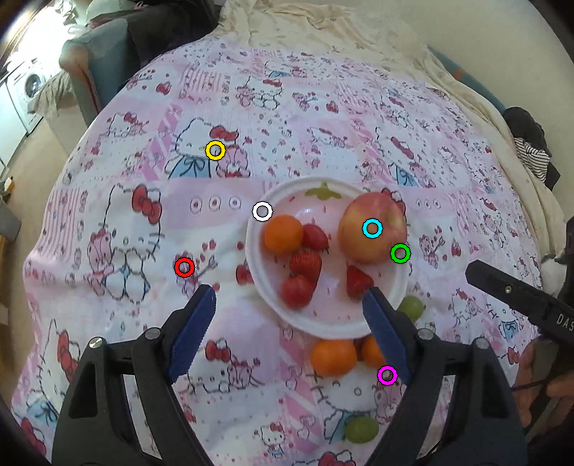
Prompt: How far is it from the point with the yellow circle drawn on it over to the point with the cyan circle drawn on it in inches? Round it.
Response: 8

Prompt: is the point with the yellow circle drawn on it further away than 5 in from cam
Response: Yes.

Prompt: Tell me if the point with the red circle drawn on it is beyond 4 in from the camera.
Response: Yes.

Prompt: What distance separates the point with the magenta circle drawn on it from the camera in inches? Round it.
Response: 7

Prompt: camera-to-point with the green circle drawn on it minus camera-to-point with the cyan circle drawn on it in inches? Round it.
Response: 2

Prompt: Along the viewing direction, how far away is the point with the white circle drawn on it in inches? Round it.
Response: 9

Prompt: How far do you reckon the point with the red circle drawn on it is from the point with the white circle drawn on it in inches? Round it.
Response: 4

